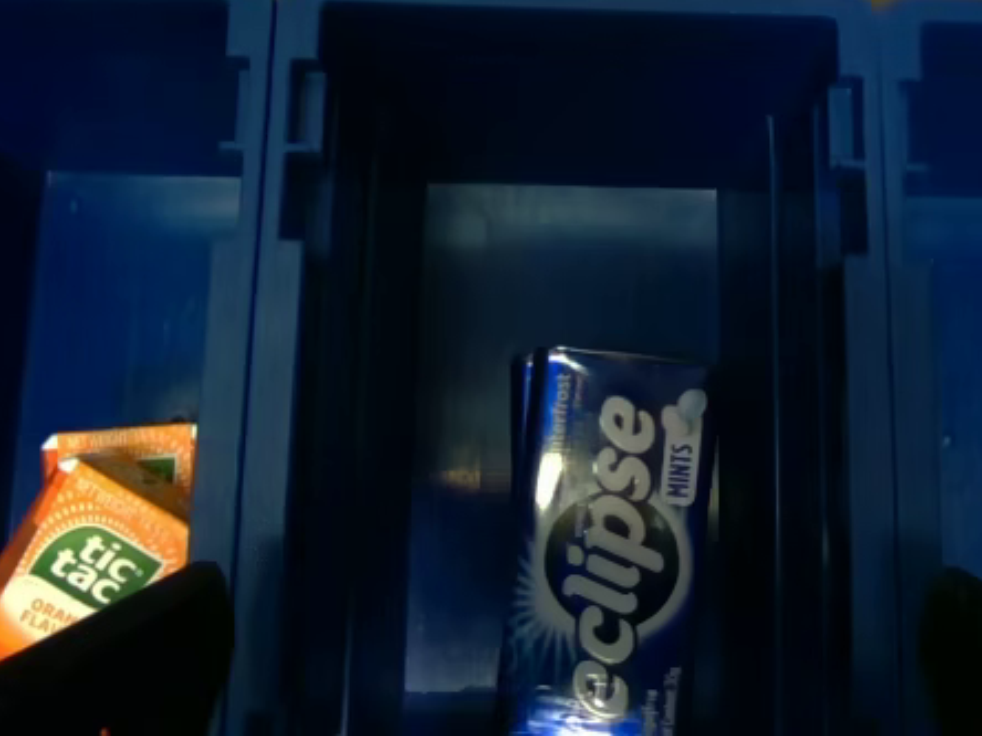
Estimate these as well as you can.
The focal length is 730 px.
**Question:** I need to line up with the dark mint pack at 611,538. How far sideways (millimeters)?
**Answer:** Right by 4 mm.

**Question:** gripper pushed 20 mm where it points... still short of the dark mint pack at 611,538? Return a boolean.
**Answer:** True

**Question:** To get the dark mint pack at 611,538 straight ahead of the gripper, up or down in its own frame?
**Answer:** Down.

